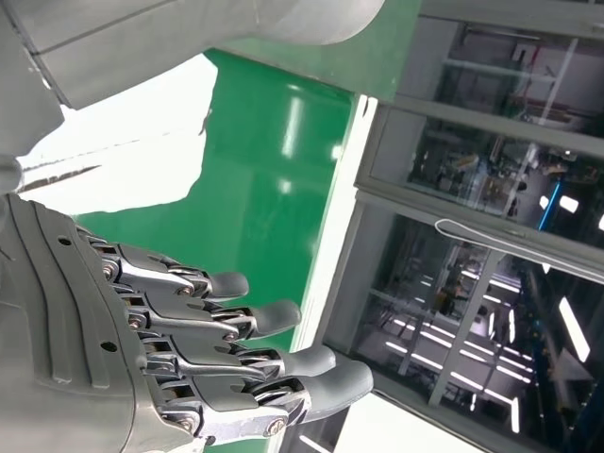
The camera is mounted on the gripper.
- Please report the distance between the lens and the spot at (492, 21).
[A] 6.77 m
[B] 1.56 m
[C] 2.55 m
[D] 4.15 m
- C
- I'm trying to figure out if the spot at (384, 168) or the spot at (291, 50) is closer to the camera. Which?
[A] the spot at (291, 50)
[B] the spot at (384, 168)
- A
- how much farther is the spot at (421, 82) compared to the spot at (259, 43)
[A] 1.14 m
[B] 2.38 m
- B
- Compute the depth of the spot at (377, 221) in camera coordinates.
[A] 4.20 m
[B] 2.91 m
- B
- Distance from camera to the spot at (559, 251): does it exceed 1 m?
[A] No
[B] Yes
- B
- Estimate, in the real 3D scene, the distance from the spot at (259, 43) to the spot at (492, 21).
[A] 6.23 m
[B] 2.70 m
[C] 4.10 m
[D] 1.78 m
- B
